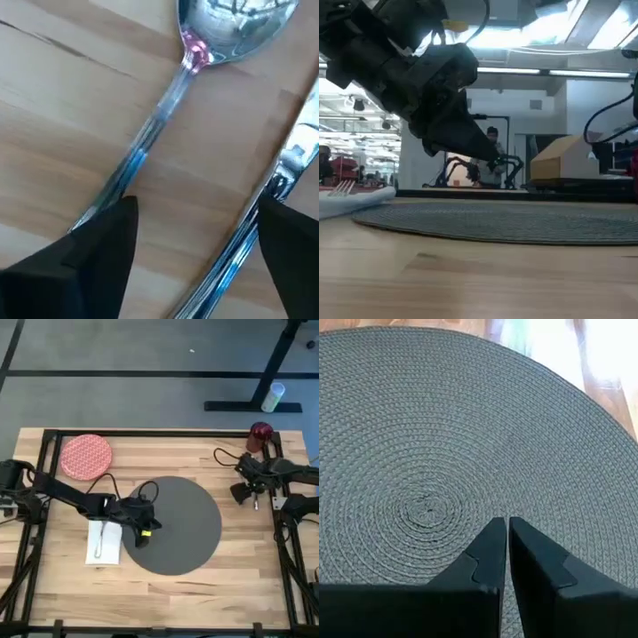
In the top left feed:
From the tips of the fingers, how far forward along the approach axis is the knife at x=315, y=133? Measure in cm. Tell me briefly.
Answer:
The axial distance from the jaws to the knife at x=315, y=133 is 1.5 centimetres.
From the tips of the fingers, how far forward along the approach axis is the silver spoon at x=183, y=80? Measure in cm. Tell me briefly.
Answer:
The axial distance from the jaws to the silver spoon at x=183, y=80 is 1.6 centimetres.
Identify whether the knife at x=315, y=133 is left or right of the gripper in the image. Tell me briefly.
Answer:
In the photo, the knife at x=315, y=133 is found to the right of the gripper.
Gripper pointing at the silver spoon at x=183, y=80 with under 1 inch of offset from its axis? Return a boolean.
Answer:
false
